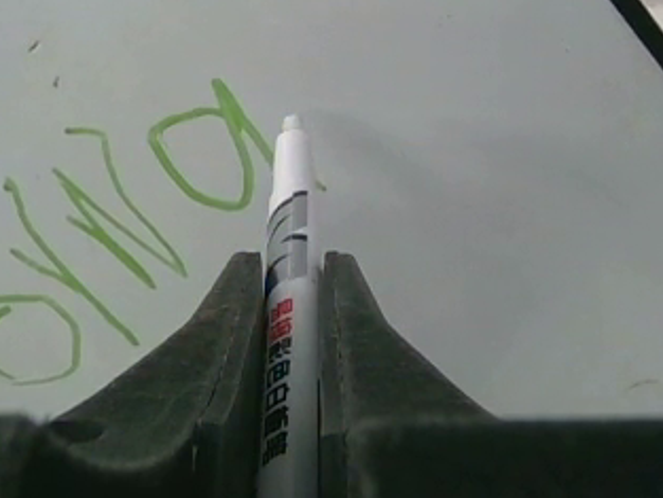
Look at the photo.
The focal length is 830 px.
The pen near (287,181) appears at a camera distance of 6.4 inches.
Pixel (51,51) sits 7.9 inches from the camera.
A straight line from pixel (592,176) to the pen near (287,181) would be 4.5 inches long.
Looking through the camera, pixel (420,227) is about 9.6 inches away.
